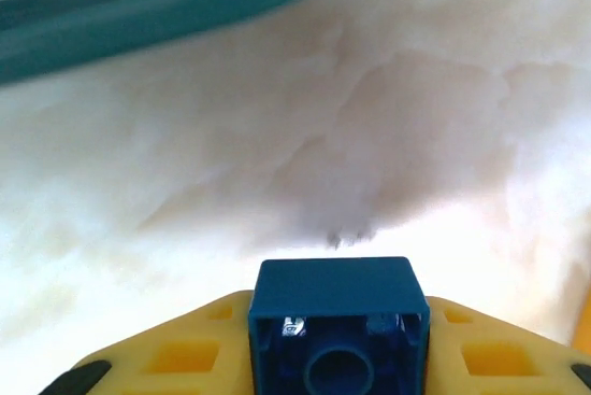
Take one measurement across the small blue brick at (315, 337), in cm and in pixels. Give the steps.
Physical size ≈ 3.0 cm
Edges: (249, 337), (428, 337)
Size in pixels = 428 - 249 = 179 px
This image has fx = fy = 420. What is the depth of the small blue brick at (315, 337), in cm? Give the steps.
Distance from the camera = focal length · physical size / size in pixels = 420 · 3.0 / 179 = 7.0 cm
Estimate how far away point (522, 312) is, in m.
0.133
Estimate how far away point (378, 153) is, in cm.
11.9
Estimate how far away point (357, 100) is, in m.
0.115
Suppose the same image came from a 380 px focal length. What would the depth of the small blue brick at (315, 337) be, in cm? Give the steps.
Distance from the camera = focal length · physical size / size in pixels = 380 · 3.0 / 179 = 6.4 cm
